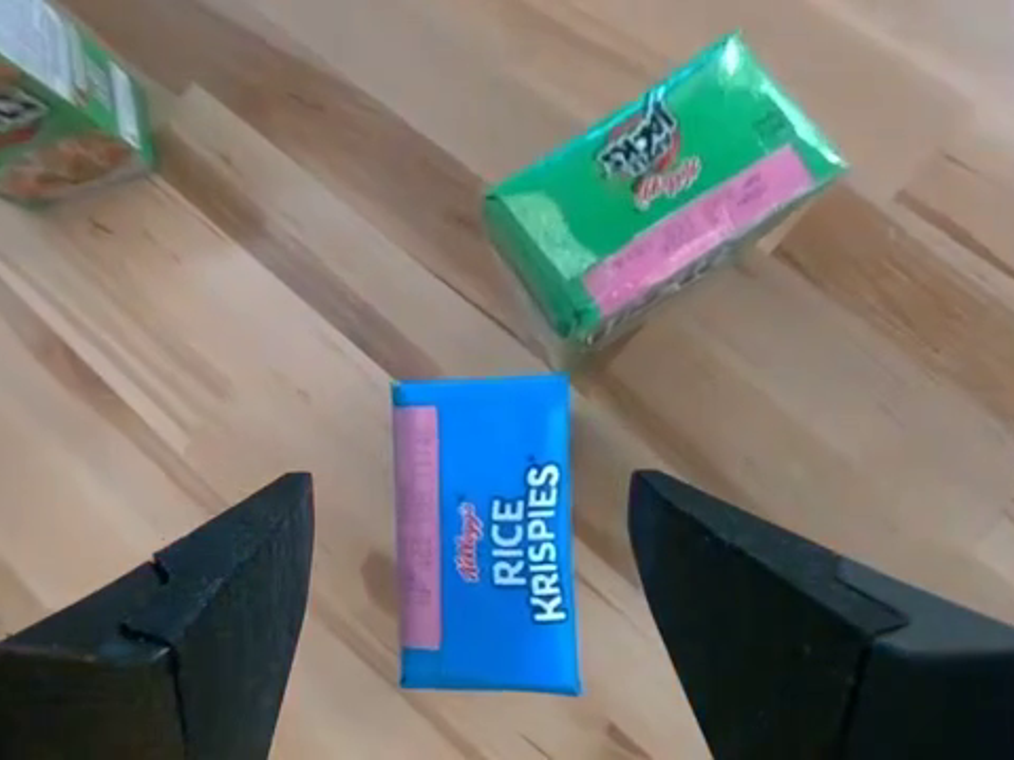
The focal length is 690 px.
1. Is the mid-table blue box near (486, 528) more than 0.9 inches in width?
Yes.
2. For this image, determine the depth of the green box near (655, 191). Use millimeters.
152
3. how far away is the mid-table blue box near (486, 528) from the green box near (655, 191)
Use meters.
0.084
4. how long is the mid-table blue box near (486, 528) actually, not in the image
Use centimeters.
6.8
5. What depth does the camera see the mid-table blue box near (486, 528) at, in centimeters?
15.0
